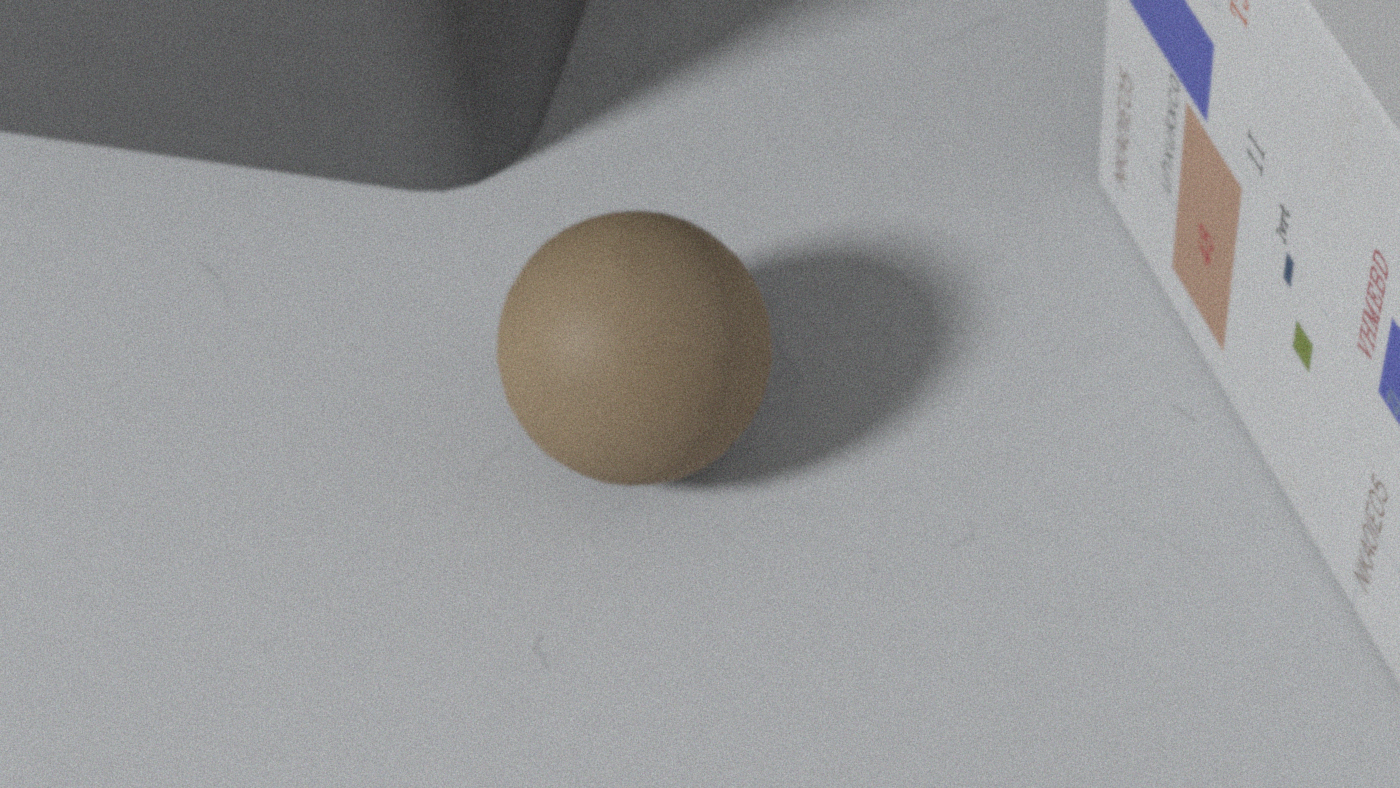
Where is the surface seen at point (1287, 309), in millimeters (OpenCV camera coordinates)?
(86, -12, 425)

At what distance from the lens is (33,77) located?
1.654ft

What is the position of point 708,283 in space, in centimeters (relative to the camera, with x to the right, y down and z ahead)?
(0.1, -1.7, 43.8)

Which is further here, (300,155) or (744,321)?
(300,155)

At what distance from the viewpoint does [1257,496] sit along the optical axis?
45.4 centimetres

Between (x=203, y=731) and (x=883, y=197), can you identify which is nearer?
(x=203, y=731)

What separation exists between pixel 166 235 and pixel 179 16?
42 mm

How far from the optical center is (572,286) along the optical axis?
43.6 centimetres

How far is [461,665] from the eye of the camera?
447 mm

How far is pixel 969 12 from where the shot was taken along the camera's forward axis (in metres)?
0.518

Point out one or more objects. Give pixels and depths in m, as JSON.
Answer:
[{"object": "ball", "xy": [634, 348], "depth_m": 0.432}]

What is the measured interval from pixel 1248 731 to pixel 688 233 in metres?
0.112

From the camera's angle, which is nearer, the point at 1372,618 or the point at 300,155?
the point at 1372,618

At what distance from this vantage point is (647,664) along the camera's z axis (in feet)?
1.459

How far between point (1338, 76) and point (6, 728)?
221mm

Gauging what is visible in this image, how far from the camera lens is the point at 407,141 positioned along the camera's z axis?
0.493m

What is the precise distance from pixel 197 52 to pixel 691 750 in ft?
0.483

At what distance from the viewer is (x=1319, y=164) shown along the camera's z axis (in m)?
0.395
